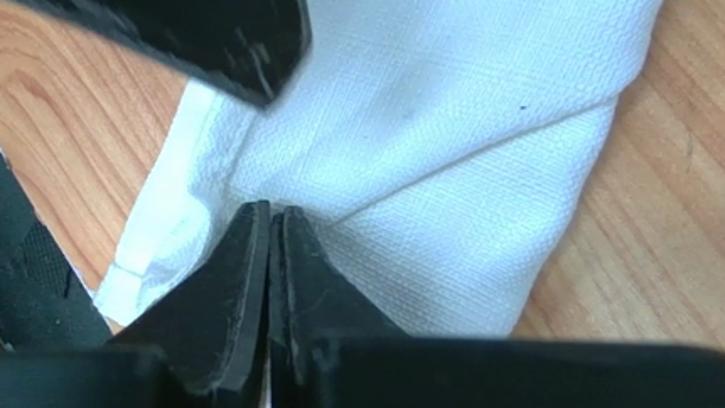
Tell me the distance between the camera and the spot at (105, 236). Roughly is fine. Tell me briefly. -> Its depth is about 7 in.
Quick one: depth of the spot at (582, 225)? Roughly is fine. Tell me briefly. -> Depth: 6 in.
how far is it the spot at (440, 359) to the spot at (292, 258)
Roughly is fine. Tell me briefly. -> Close to 3 in.
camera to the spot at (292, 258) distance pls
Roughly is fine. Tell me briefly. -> I'd say 4 in.
